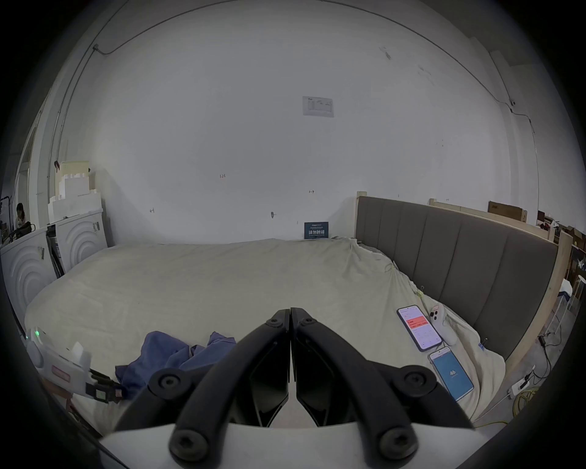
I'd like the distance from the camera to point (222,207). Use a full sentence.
In this image, the depth of point (222,207) is roughly 113.8 centimetres.
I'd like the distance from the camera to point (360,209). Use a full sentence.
In this image, the depth of point (360,209) is roughly 108.0 centimetres.
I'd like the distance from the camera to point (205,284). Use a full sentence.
In this image, the depth of point (205,284) is roughly 60.0 centimetres.
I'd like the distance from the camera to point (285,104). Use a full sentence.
In this image, the depth of point (285,104) is roughly 99.2 centimetres.
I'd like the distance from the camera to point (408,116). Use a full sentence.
In this image, the depth of point (408,116) is roughly 105.6 centimetres.
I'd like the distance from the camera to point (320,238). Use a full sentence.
In this image, the depth of point (320,238) is roughly 125.9 centimetres.
